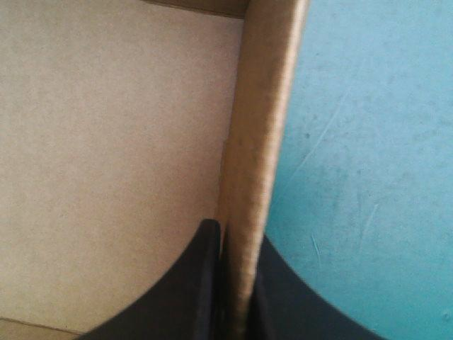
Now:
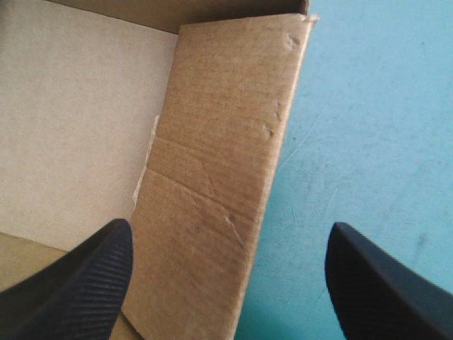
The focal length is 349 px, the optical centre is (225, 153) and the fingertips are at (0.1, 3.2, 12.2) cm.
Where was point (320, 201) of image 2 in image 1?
[352, 224]
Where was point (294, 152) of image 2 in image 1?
[308, 156]
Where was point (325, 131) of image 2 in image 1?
[354, 120]
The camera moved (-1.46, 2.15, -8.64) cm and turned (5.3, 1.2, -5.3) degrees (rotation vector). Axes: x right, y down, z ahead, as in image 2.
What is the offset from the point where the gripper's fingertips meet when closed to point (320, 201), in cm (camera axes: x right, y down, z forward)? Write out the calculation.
In image 1: (352, 224)
Lens distortion: small
Corrected for the turn = (352, 224) rotated by (-5.3, -1.2, 5.3) degrees = (338, 269)
Parallax in y = 269 - 201 = 68 px
Pixels from centre = 269 - 153 = 116 px
Depth = (focal length × move down - pixels from centre × move ahead) / parallax = (349 × 2.15 - 116 × (-8.64)) / 68 = (750.35 - (-1002.24)) / 68 = 1752.59 / 68 = 25.8 cm
Right of the camera = (x - centre x) × depth / focal length = (320 - 225) × 25.8 / 349 = 7.0 cm
Down from the camera = (y - centre y) × depth / focal length = (201 - 153) × 25.8 / 349 = 3.5 cm
Offset = (right, down, depth) - fingertips = (7.0, 3.5, 25.8) - (0.1, 3.2, 12.2) = (6.9, 0.3, 13.6) cm
Would closing now pinch that exact spot? no
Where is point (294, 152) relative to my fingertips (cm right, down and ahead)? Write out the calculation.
In image 1: (308, 156)
Lens distortion: small
Corrected for the turn = (308, 156) rotated by (-5.3, -1.2, 5.3) degrees = (299, 196)
Parallax in y = 196 - 152 = 44 px
Pixels from centre = 196 - 153 = 43 px
Depth = (focal length × move down - pixels from centre × move ahead) / parallax = (349 × 2.15 - 43 × (-8.64)) / 44 = (750.35 - (-371.52)) / 44 = 1121.87 / 44 = 25.5 cm
Right of the camera = (x - centre x) × depth / focal length = (294 - 225) × 25.5 / 349 = 5.0 cm
Down from the camera = (y - centre y) × depth / focal length = (152 - 153) × 25.5 / 349 = -0.1 cm
Offset = (right, down, depth) - fingertips = (5.0, -0.1, 25.5) - (0.1, 3.2, 12.2) = (4.9, -3.3, 13.3) cm
Would closing now pinch that exact spot? no
